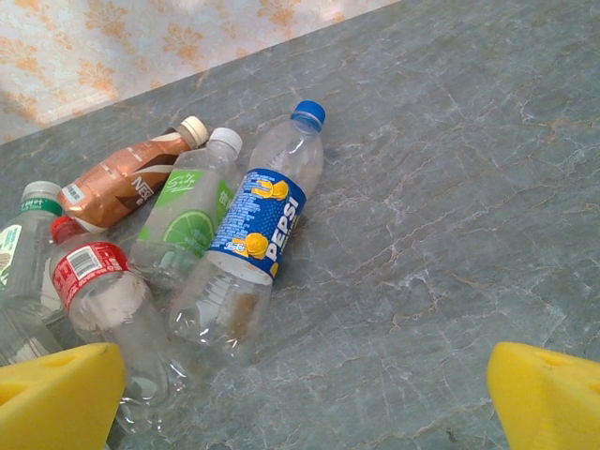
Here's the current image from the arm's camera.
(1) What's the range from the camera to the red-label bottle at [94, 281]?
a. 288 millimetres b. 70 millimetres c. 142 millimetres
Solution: a
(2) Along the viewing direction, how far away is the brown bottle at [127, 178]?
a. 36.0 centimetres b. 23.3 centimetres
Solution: a
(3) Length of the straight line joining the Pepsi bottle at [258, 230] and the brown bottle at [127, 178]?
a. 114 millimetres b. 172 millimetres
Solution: b
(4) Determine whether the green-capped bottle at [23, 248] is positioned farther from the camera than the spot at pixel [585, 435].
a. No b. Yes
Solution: b
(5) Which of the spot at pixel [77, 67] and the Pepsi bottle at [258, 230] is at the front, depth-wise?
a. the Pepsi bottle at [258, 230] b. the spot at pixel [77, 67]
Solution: a
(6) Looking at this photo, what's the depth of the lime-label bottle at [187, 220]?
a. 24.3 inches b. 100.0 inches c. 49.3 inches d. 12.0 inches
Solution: d
